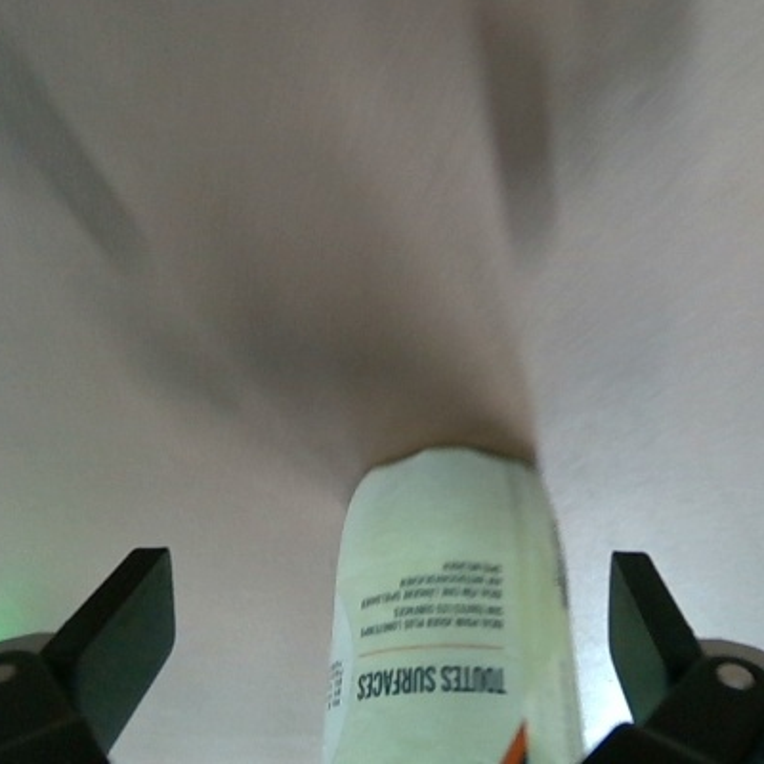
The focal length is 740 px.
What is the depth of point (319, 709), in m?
0.489
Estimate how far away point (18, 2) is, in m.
0.125
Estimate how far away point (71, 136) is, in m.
0.146
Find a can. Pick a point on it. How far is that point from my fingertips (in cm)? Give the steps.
Where the fingertips would meet: at (391, 593), depth ≈ 16.4 cm
Can: at (451, 614), depth ≈ 19.5 cm
Forward = object depth - fingertip depth = 19.5 - 16.4 = 3.1 cm
Right of the fingertips ≈ 1.4 cm
Down from the fingertips ≈ 1.7 cm
Distance = sqrt(forward^2 + right^2 + down^2) = sqrt(3.1^2 + 1.4^2 + 1.7^2) = 3.8 cm
